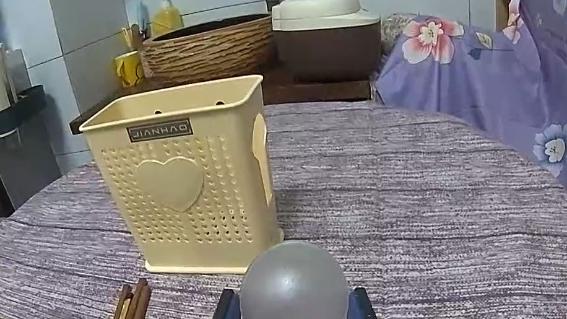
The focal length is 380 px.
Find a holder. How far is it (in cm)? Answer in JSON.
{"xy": [188, 181], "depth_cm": 27.6}
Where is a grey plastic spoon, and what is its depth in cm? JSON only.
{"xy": [293, 305], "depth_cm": 11.9}
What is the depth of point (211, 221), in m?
0.30
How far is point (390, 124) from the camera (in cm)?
53.9
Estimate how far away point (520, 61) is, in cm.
72.2
